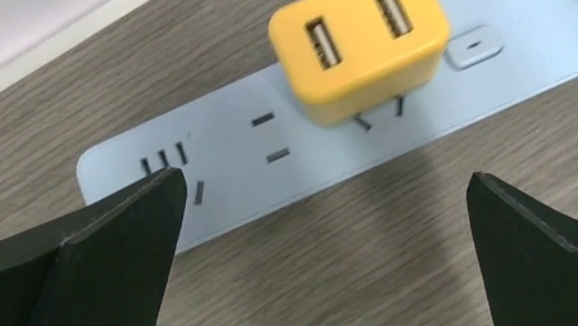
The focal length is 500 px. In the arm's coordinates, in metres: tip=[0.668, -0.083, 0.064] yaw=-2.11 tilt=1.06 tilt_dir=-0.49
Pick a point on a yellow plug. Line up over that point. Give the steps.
Yellow plug: pixel (360, 41)
Spot straight below the gripper: (326, 186)
Offset right in the picture ≈ 0.013 m
Offset up in the picture ≈ 0.031 m
Picture right, in the arm's axes = (cos(yaw), sin(yaw)) = (cos(-2.11), sin(-2.11)) = (-0.513, -0.858)
Picture up, in the arm's axes = (-sin(yaw), cos(yaw)) = (0.858, -0.513)
Move = offset right × picture right + offset up × picture up = 0.013 × (-0.513, -0.858) + 0.031 × (0.858, -0.513) = (0.020, -0.027) m
New position = tip + move = (0.668, -0.083) + (0.020, -0.027) = (0.688, -0.110) m
Distance to move = √(0.020² + (-0.027)²) = 0.034 m
Lined up already (within 0.02 m)? 0.034 ≥ 0.02, so no
